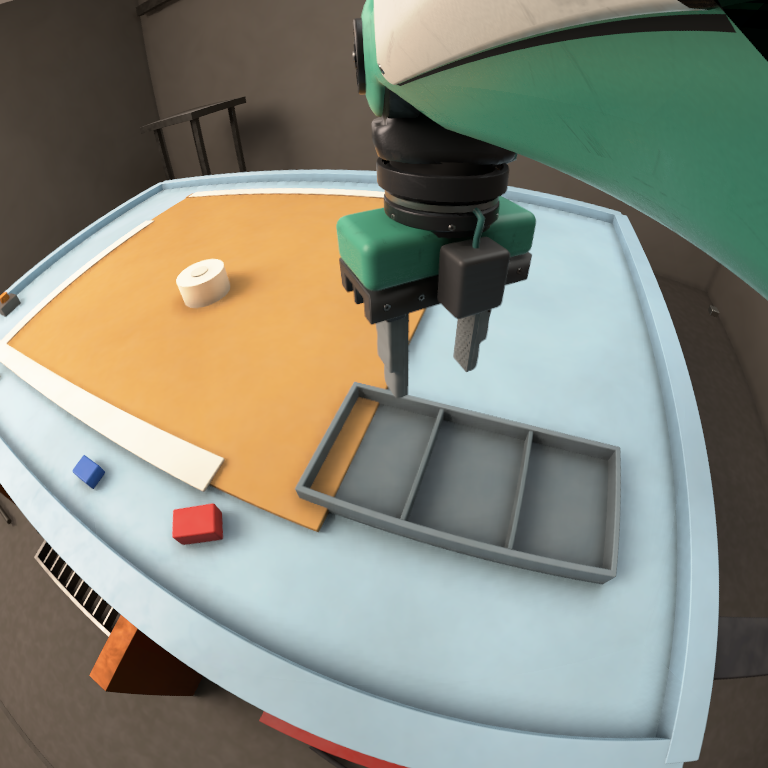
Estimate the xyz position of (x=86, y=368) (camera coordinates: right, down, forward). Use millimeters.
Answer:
(-612, -32, 624)

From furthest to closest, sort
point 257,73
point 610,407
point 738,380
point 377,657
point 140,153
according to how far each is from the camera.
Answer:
point 140,153, point 257,73, point 738,380, point 610,407, point 377,657

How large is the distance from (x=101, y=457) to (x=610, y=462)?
29.88 inches

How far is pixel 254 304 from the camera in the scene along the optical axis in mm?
720

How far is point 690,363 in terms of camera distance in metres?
1.611

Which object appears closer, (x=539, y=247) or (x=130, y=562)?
(x=130, y=562)

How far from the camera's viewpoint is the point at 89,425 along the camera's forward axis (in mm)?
517

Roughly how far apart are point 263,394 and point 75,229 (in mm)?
3154

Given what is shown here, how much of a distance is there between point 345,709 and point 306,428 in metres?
0.353

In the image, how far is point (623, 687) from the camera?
263mm

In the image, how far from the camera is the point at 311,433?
1.661 ft

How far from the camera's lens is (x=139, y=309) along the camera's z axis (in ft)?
2.460

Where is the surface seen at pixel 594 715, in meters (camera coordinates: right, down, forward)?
(0.219, 0.346, 0.249)

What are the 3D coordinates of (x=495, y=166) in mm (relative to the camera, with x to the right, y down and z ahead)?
(56, -110, 167)

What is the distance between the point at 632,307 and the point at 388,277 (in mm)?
755

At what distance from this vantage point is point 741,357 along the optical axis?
5.210ft

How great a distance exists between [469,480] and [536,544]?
0.115 metres

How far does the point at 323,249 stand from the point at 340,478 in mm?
599

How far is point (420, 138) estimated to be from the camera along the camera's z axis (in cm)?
14.9

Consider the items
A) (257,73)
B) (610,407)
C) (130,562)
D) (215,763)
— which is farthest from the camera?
(257,73)

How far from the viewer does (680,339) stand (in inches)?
68.59

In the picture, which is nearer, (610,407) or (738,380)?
(610,407)
